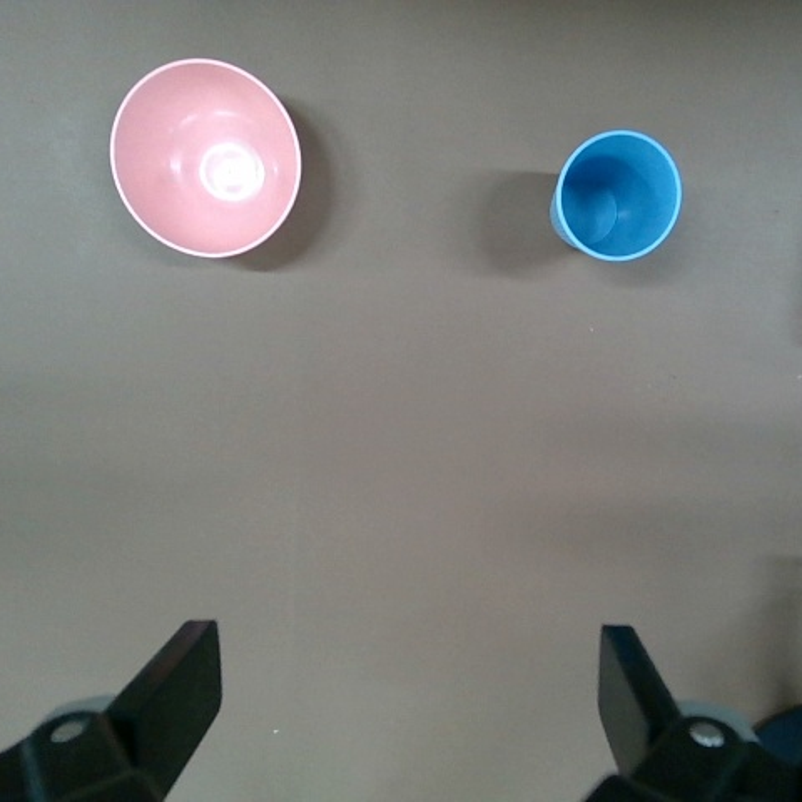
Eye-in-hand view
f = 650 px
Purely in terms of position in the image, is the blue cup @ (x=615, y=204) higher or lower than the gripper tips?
higher
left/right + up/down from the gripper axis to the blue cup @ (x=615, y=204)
right by 14.0 cm and up by 17.7 cm
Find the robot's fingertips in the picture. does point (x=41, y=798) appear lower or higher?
lower
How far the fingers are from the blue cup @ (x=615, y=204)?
approx 43.6 cm
